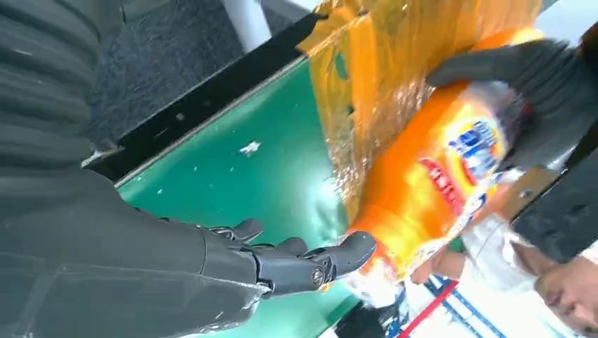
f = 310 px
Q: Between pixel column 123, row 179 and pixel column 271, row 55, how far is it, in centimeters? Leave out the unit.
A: 11.5
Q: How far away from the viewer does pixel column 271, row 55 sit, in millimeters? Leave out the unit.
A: 191
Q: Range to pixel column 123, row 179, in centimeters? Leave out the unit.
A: 17.3
